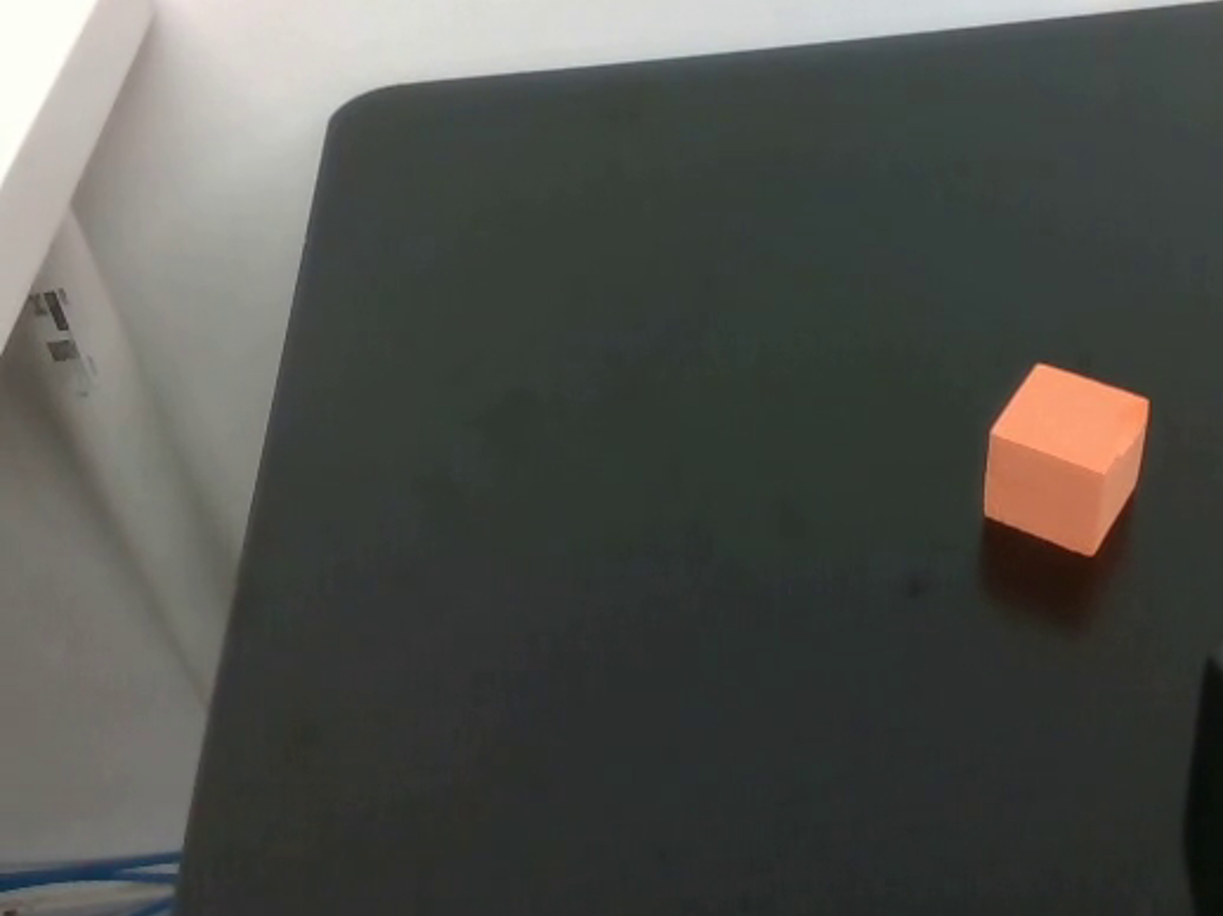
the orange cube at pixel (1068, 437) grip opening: 5 cm.
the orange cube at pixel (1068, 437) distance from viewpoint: 42 cm.
